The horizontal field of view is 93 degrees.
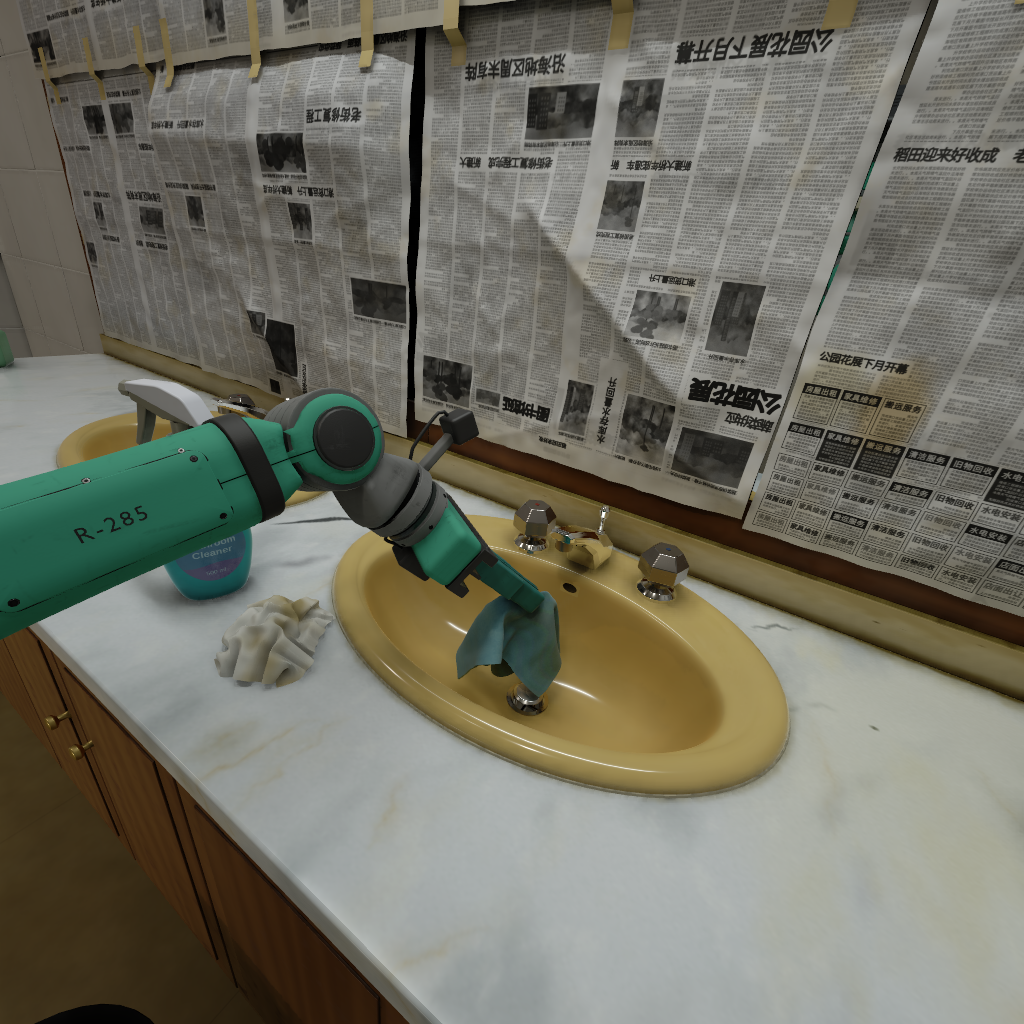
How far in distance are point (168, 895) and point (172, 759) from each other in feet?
2.32

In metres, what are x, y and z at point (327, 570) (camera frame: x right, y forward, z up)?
(-0.232, 0.607, -0.073)

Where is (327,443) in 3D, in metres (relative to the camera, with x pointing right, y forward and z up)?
(-0.126, 0.330, 0.047)

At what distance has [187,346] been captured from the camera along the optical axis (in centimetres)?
120.9

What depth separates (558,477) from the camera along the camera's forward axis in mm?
773

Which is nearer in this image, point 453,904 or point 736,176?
point 453,904

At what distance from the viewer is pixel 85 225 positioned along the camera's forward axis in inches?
50.45

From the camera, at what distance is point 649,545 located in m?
0.71

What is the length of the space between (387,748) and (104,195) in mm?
1541

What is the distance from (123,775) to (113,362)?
122.1 cm

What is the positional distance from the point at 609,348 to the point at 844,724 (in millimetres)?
504

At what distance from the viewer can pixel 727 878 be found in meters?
0.34

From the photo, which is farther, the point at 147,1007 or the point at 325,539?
the point at 147,1007

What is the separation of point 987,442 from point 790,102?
0.39 metres

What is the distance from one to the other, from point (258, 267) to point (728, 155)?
84.5 cm

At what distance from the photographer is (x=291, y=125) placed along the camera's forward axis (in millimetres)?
768

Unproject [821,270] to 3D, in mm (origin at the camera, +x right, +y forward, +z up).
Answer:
(326, 510, 255)

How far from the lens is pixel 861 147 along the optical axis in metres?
0.47

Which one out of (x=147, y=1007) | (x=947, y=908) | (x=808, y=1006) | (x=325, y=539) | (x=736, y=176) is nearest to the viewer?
(x=808, y=1006)

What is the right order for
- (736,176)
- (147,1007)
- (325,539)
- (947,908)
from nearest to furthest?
(947,908)
(736,176)
(325,539)
(147,1007)

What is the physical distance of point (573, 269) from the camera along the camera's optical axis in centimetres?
62.1

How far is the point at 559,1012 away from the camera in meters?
0.27

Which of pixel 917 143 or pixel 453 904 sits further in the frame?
pixel 917 143
